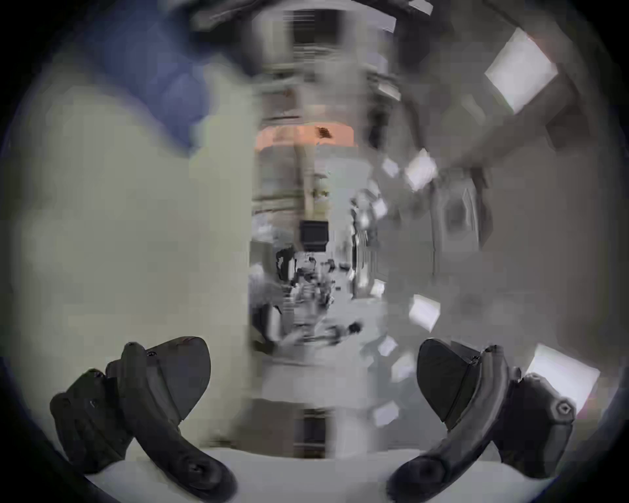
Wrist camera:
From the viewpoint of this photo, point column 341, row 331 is 94.8 inches away.
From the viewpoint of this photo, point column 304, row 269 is 155.6 inches away.
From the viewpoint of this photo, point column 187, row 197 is 16.6 inches away.
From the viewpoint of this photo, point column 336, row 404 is 82.5 inches away.
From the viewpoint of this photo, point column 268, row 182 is 116.5 inches away.
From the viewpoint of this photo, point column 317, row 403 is 82.8 inches away.
